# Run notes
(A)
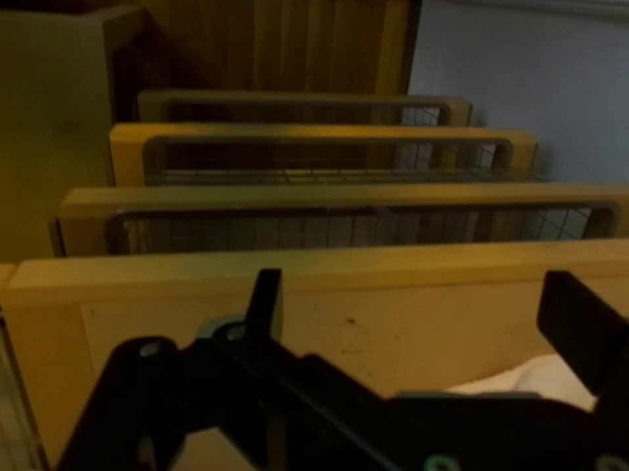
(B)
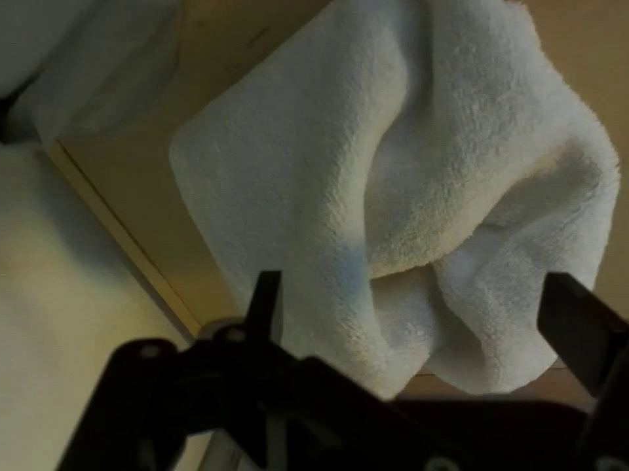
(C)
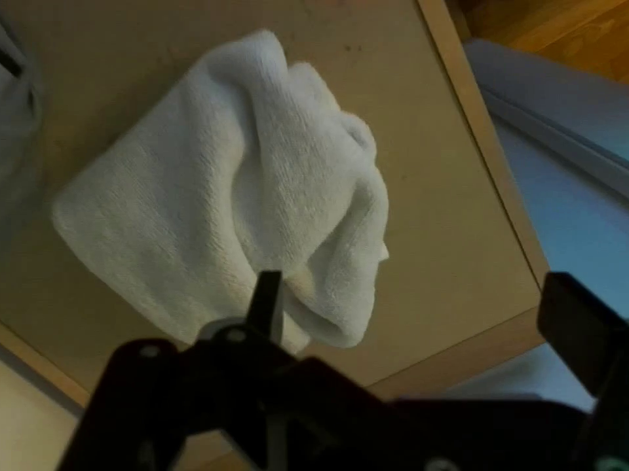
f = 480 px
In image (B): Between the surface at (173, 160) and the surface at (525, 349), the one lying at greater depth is the surface at (173, 160).
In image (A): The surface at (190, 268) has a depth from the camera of 32.3 centimetres.
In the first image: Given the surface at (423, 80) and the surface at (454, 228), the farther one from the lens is the surface at (423, 80).
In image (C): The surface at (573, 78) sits 82.2 centimetres from the camera.
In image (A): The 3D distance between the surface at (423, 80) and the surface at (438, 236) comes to 76.3 centimetres.
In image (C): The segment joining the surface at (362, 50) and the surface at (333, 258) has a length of 14.5 centimetres.
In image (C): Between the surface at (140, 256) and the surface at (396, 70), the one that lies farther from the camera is the surface at (396, 70).
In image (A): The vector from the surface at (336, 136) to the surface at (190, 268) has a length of 37.1 centimetres.
